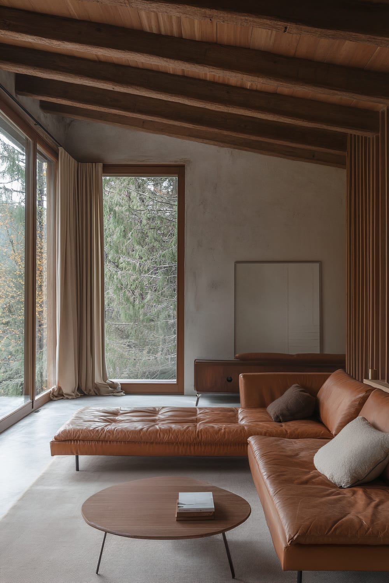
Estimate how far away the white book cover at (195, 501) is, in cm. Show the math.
Endpoints: (177, 502), (213, 502)
Physical size ≈ 17.2 cm
Size in the image = 213 - 177 = 36 px
Focal length ≈ 480 px
Distance from the camera = focal length × physical size / size in the image = 480 × 17.2 / 36 = 229.3 cm
